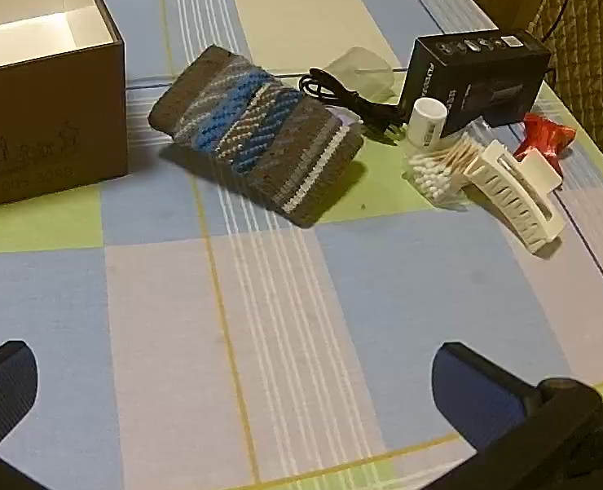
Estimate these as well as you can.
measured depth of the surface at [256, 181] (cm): 41.0
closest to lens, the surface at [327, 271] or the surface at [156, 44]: surface at [327, 271]
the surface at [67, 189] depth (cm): 41.2
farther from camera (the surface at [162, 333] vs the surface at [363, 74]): surface at [363, 74]
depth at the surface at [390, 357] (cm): 36.9
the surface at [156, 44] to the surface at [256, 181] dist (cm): 21.8
